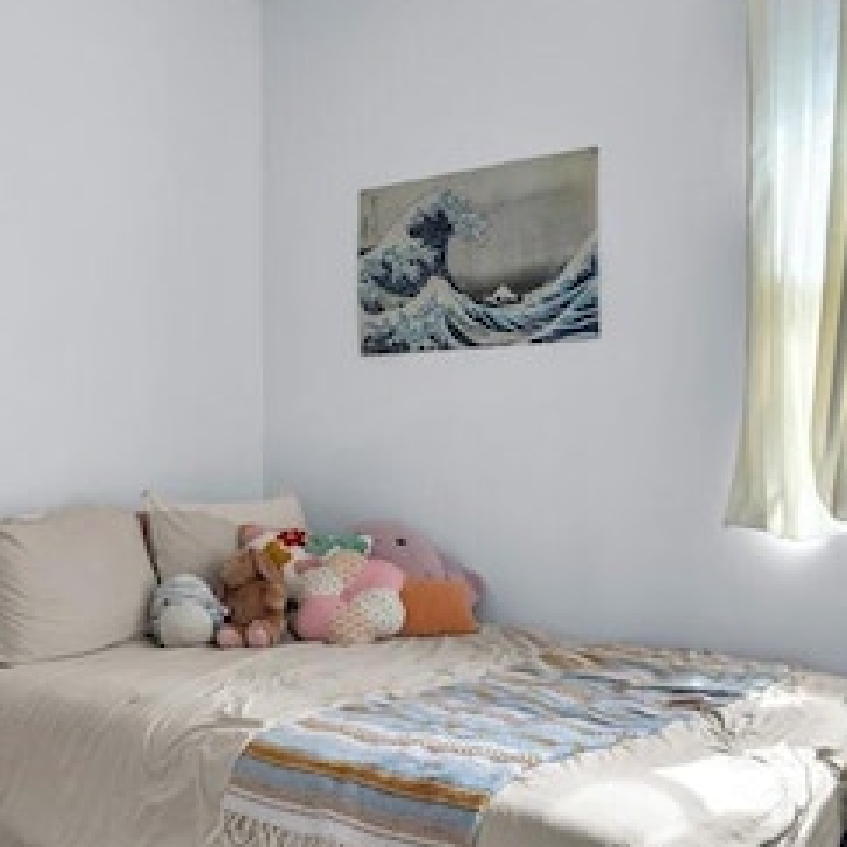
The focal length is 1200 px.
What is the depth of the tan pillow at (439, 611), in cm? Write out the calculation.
Opposite edges: (401, 602), (475, 602)
True size: about 21.1 cm
Apparent size = 475 - 401 = 74 px
Distance = focal length * true size / apparent size = 1200 * 21.1 / 74 = 342.2 cm
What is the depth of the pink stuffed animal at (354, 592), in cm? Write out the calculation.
Opposite edges: (289, 596), (402, 596)
True size: about 31.4 cm
Apparent size = 402 - 289 = 113 px
Distance = focal length * true size / apparent size = 1200 * 31.4 / 113 = 333.5 cm
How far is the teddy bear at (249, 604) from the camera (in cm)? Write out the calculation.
Opposite edges: (251, 547), (251, 647)
True size: about 28.0 cm
Apparent size = 647 - 547 = 100 px
Distance = focal length * true size / apparent size = 1200 * 28.0 / 100 = 336.0 cm
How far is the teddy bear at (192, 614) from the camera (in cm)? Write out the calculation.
Opposite edges: (149, 612), (226, 612)
True size: about 21.1 cm
Apparent size = 226 - 149 = 77 px
Distance = focal length * true size / apparent size = 1200 * 21.1 / 77 = 328.8 cm
